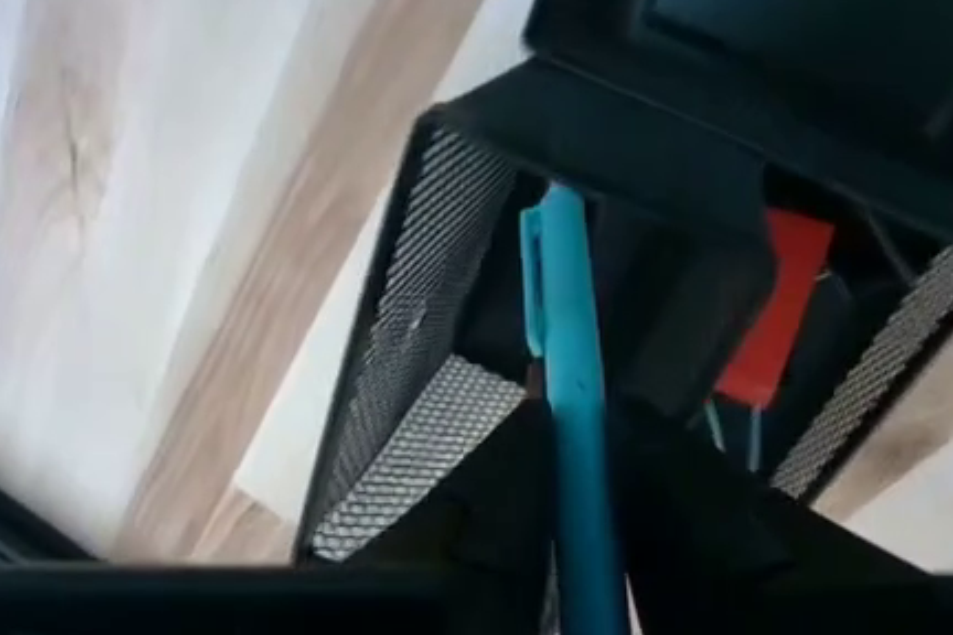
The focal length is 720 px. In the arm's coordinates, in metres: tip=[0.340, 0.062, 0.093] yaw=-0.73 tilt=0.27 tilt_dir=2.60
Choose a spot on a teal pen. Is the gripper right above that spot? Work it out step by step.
Teal pen: pixel (561, 325)
Going straight down, the gripper lands at: (587, 433)
Gap right in the image ≈ -0.003 m
Gap up in the image ≈ 0.020 m
Image right, in the arm's axes = (cos(yaw), sin(yaw)) = (cos(-0.73), sin(-0.73)) = (0.745, -0.667)
Image up, in the arm's axes = (-sin(yaw), cos(yaw)) = (0.667, 0.745)
Move = gap right × image right + gap up × image up = -0.003 × (0.745, -0.667) + 0.020 × (0.667, 0.745) = (0.011, 0.017) m
Target = tip + move = (0.340, 0.062) + (0.011, 0.017) = (0.351, 0.079) m
Distance to move = √(0.011² + 0.017²) = 0.02025 m
Lined up (within 0.02 m)? 0.02025 ≥ 0.02, so no
